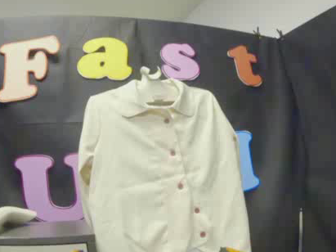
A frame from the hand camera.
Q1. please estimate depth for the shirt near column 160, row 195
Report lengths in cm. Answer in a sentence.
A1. From the lens, the shirt near column 160, row 195 is about 66.8 cm away.

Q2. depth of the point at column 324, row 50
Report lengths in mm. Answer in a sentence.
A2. The estimated depth of the point at column 324, row 50 from the camera is 1257 mm.

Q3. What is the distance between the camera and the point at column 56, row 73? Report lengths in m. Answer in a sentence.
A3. The distance from the camera to the point at column 56, row 73 is 1.065 m.

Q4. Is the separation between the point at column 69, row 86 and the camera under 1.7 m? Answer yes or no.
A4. yes

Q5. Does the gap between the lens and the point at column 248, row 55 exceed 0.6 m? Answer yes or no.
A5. yes

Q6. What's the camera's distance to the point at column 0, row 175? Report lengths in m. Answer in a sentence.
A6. From where the picture was taken, the point at column 0, row 175 is about 0.861 m away.

